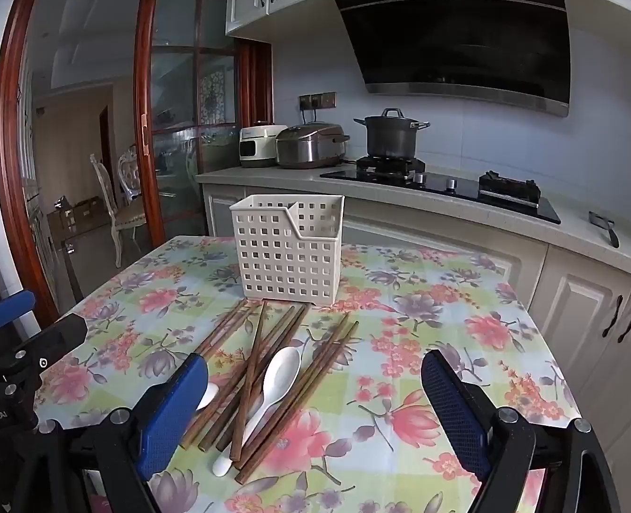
(1) I'm trying to tell which is farther from the camera, the spot at (142, 361) or the spot at (353, 100).
Solution: The spot at (353, 100), I'd say.
(2) I'm trying to tell which is farther from the camera, the spot at (351, 220) or the spot at (130, 139).
Solution: The spot at (130, 139), I'd say.
(3) I'm trying to tell which is farther from the camera, the spot at (259, 128) or the spot at (351, 427).
Solution: The spot at (259, 128), I'd say.
(4) how far is it the spot at (351, 427) to the spot at (142, 361)
Solution: 27 cm or so.
(5) From this vantage point, how far off is the spot at (290, 148)?
Solution: The camera is 124 cm from the spot at (290, 148).
